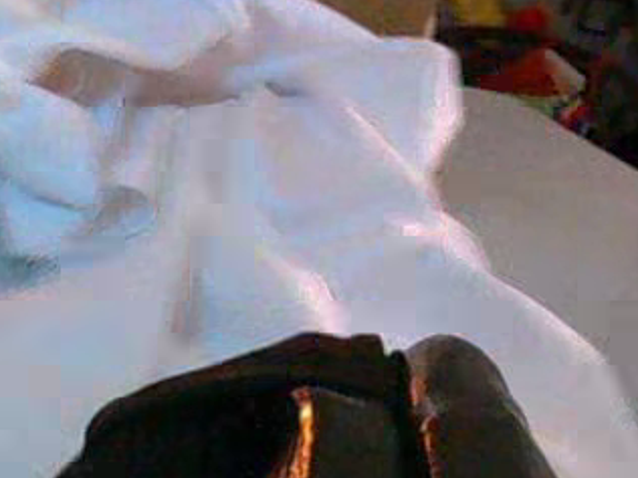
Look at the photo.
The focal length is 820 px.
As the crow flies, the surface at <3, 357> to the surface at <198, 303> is 0.060 m.
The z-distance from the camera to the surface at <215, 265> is 0.254 m.
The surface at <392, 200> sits 0.310 m from the camera.
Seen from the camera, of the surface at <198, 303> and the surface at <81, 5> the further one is the surface at <81, 5>.
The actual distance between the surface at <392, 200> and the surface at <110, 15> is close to 0.132 m.
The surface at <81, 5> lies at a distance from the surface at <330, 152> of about 0.113 m.
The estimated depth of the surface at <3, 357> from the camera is 0.202 m.
